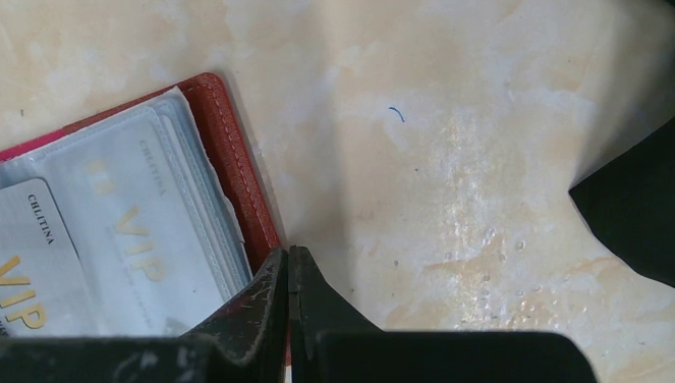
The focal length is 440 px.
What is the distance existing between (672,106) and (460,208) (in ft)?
0.227

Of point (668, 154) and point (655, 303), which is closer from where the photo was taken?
point (668, 154)

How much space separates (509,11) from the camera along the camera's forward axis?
0.450ft

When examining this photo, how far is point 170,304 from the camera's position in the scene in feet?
0.486

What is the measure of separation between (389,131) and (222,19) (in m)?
0.065

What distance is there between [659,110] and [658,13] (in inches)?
1.12

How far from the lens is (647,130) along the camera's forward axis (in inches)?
5.61

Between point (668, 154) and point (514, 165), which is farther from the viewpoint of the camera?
point (514, 165)

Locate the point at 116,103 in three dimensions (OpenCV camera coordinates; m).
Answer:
(-0.076, -0.030, 0.145)

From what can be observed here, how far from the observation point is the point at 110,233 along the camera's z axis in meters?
0.143

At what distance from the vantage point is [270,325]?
8.2cm

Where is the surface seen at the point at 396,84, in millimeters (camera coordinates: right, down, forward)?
(18, -34, 142)

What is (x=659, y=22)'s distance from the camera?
137 mm

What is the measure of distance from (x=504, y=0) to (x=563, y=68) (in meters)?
0.028

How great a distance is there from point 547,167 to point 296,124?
0.081 metres

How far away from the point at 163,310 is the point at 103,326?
0.024 metres

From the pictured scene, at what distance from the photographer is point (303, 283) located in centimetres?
10.7

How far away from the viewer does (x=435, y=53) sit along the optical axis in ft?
0.459

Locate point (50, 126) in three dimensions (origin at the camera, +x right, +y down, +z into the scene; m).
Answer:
(-0.101, -0.023, 0.147)

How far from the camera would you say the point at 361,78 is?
0.465ft
